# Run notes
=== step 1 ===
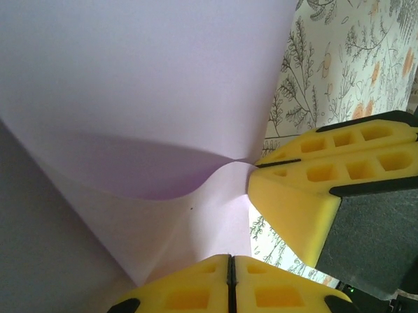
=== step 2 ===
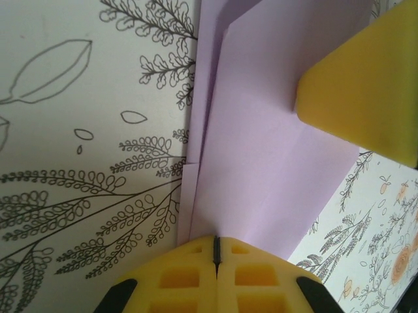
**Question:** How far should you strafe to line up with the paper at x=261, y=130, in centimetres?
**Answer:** 1.6 to the right

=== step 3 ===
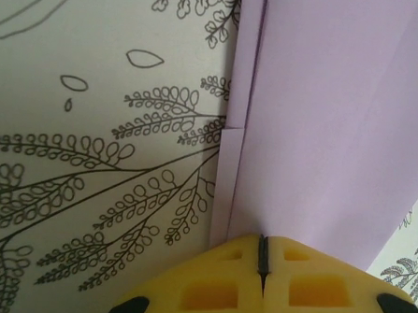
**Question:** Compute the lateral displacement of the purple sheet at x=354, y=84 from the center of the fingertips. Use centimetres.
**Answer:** 2.6 to the right

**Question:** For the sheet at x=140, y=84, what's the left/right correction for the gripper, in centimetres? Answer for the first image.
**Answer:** 2.3 to the left

